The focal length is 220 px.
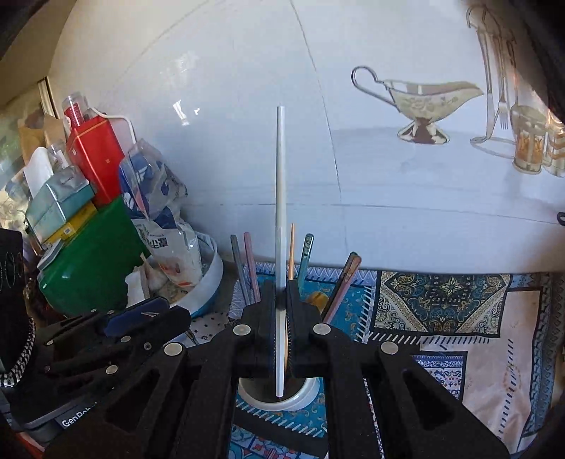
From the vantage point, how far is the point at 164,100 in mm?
247

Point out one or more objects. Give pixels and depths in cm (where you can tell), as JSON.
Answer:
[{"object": "long white chopstick", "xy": [281, 219]}, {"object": "red tin", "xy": [95, 155], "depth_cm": 31.1}, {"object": "cup", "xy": [297, 397], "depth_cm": 17.1}]

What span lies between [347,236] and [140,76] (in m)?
0.405

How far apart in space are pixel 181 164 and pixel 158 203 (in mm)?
111

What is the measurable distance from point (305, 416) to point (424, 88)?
1.307ft

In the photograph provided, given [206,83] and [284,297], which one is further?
[206,83]

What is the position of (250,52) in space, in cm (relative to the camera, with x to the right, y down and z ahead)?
(-2.7, -18.9, 16.9)

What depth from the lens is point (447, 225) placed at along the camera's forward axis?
8.14 inches

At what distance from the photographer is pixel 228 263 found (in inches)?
17.60

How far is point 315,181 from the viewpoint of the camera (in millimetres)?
254

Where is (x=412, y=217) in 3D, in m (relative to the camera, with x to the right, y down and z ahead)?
(0.164, -0.019, 0.226)

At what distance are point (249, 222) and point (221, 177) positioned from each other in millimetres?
88

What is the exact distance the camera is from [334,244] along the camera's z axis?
309 mm

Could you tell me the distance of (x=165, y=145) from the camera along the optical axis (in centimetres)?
30.8

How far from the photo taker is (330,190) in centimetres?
25.4

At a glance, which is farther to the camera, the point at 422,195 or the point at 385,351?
the point at 422,195

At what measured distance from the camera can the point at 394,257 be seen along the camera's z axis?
0.908 feet

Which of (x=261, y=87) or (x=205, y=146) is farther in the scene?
(x=205, y=146)
